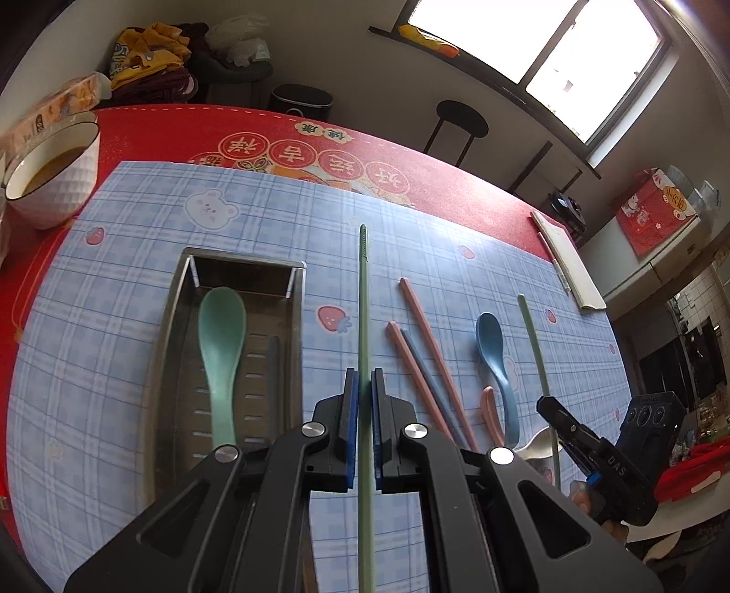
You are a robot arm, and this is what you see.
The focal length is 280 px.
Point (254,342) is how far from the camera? 20.3 centimetres from the camera.
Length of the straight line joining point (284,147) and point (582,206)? I'd say 195.3 centimetres.
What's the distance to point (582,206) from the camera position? Its depth is about 138.6 centimetres.
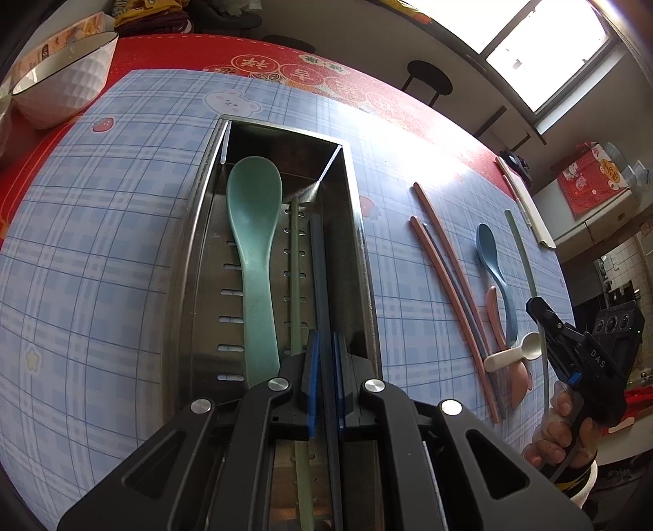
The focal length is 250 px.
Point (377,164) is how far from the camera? 24.5 centimetres from the camera.
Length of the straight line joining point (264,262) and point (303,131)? I'd say 9.7 centimetres.
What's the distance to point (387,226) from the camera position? Its depth is about 21.0 centimetres.
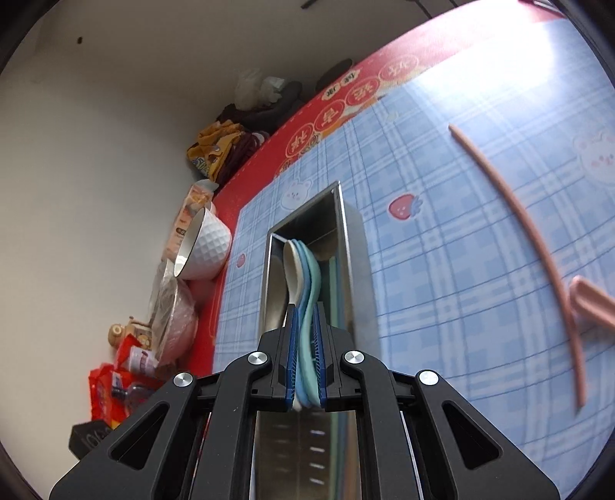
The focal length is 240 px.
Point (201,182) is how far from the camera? 73.5 centimetres from the camera.
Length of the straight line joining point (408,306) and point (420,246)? I'd say 4.3 centimetres.
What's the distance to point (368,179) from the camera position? Its depth is about 22.1 centimetres.
